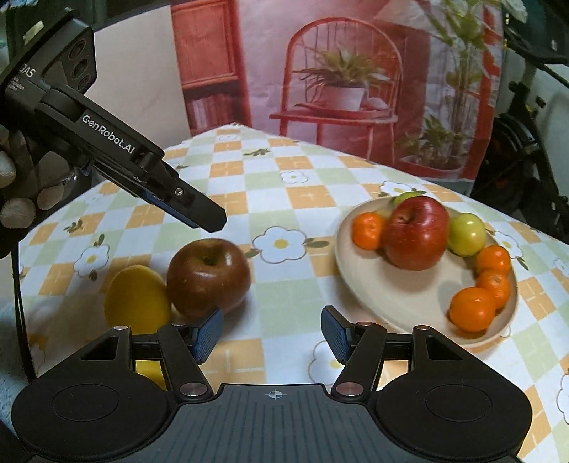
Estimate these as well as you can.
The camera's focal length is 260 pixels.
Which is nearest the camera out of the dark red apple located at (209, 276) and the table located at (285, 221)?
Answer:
dark red apple
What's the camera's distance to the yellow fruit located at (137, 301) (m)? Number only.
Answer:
0.166
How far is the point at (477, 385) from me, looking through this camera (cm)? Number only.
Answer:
4.6
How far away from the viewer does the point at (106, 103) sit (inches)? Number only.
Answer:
36.4
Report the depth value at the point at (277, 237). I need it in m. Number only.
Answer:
0.282
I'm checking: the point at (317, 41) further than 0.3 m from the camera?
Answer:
yes
